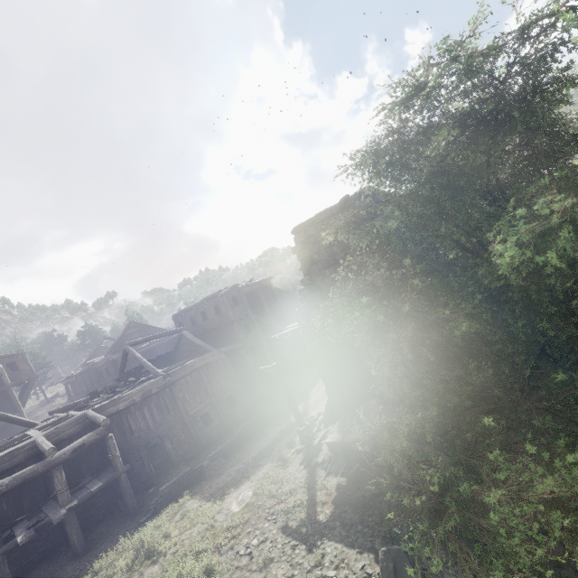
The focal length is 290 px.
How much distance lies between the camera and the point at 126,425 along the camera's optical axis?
17.5 meters

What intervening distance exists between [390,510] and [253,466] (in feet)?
26.0

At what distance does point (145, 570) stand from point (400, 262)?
13.9 metres

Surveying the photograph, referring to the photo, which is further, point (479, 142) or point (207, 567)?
point (207, 567)

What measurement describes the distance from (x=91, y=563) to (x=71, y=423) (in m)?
6.72

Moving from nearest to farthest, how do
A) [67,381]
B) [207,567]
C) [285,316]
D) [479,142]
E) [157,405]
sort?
[479,142]
[207,567]
[157,405]
[285,316]
[67,381]

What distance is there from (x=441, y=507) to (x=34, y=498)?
19.3 m

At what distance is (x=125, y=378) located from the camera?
76.1 ft

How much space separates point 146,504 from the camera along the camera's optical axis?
15344 millimetres

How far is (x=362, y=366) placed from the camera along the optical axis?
17359mm

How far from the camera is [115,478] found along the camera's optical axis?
46.2 ft

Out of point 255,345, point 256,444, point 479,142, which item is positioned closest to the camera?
point 479,142

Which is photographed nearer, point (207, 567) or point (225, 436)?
point (207, 567)

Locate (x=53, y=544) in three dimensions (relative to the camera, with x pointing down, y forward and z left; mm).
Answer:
(12235, 13859, 11282)

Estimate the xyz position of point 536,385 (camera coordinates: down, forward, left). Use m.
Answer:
(1.65, 4.95, -4.23)

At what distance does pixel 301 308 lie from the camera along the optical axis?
48.9ft

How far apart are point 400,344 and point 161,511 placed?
16185 mm

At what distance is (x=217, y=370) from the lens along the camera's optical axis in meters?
22.9

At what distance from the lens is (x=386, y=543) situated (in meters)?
8.29

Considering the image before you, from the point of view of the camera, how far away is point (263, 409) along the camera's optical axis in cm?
2381

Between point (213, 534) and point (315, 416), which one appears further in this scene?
point (315, 416)

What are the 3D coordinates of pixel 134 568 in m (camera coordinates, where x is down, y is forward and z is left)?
(10.40, 10.75, 5.76)

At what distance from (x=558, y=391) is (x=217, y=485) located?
50.2ft
